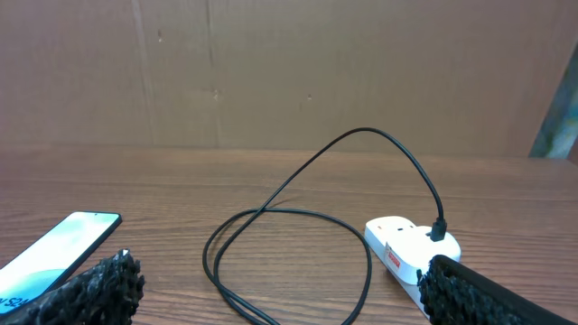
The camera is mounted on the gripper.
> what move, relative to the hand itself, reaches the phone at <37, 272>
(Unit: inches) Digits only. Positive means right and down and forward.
-10.7, 6.7, 6.5
